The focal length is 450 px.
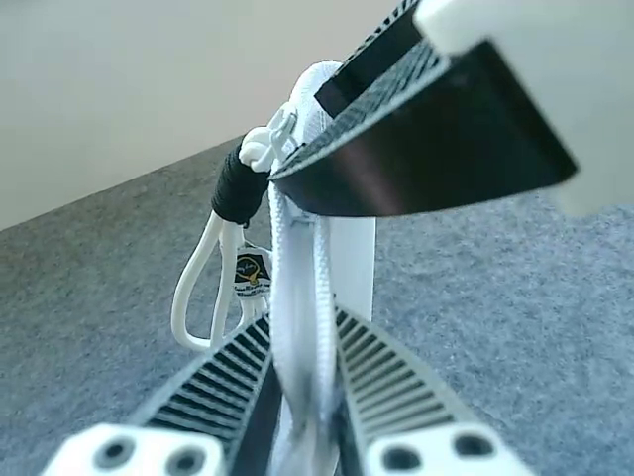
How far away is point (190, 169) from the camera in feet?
1.718

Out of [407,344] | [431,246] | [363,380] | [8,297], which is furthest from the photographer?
[8,297]

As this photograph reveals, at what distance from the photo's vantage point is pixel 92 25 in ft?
1.413

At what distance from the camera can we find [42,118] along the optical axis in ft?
1.508

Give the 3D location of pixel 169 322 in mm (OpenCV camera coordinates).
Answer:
(-120, 69, 368)

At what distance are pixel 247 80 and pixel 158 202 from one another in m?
0.175

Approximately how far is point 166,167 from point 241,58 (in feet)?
0.505

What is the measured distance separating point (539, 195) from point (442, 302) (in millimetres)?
140

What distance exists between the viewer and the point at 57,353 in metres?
0.369

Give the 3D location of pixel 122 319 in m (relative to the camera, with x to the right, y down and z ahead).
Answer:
(-0.165, 0.069, 0.381)

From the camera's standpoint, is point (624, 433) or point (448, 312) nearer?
point (624, 433)

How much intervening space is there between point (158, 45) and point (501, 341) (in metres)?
0.426

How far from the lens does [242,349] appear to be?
108mm

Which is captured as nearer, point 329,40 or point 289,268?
point 289,268

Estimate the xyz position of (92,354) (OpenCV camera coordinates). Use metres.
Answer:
(-0.180, 0.093, 0.361)

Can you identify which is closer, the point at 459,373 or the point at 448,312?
the point at 459,373

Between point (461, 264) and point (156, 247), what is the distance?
28.4cm

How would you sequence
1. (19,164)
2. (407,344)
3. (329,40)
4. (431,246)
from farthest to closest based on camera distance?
(329,40) → (19,164) → (431,246) → (407,344)

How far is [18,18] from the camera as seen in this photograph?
40.1cm

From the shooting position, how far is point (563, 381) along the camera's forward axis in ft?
0.902

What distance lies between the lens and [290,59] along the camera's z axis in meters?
0.531

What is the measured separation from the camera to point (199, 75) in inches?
19.68

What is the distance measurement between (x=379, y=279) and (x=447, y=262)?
0.179 ft
